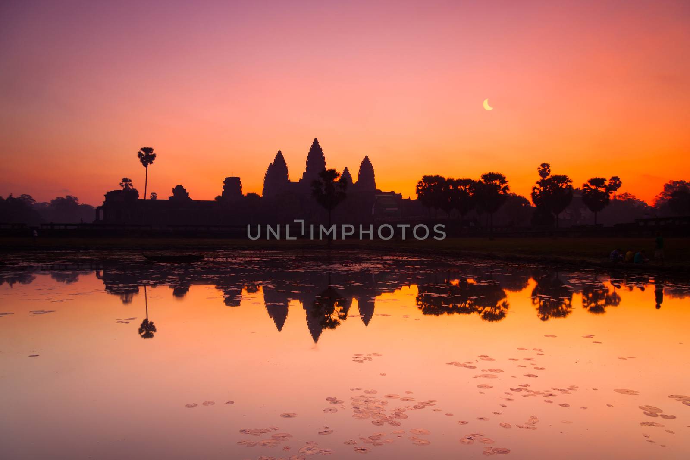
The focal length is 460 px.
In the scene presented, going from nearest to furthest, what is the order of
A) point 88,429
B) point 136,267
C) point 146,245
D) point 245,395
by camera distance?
point 88,429, point 245,395, point 136,267, point 146,245

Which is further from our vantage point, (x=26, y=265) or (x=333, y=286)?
(x=26, y=265)

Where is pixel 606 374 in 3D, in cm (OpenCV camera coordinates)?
(376, 208, 661)

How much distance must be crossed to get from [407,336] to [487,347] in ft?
5.09

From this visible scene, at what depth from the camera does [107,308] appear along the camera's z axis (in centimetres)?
1163

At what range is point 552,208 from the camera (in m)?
68.6

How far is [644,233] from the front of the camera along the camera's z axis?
4378 cm

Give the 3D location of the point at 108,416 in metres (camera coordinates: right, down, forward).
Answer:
(-2.67, 2.11, 5.18)

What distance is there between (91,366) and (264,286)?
29.4 ft

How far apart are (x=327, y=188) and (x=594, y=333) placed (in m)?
51.7

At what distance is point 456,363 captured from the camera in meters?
7.16

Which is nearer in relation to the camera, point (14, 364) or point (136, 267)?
point (14, 364)

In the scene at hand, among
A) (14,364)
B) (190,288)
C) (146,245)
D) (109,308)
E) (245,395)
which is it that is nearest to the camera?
(245,395)

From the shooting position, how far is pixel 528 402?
5.59 m

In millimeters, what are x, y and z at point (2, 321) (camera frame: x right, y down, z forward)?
(-7484, 2006, 10023)

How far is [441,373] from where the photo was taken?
6668 millimetres

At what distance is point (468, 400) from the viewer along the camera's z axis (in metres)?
5.64

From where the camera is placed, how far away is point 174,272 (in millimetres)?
20312

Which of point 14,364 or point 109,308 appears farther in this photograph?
point 109,308

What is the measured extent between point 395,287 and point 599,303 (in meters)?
6.28

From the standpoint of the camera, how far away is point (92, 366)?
6992mm

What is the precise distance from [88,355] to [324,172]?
2067 inches

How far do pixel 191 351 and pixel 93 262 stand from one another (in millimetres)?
20822
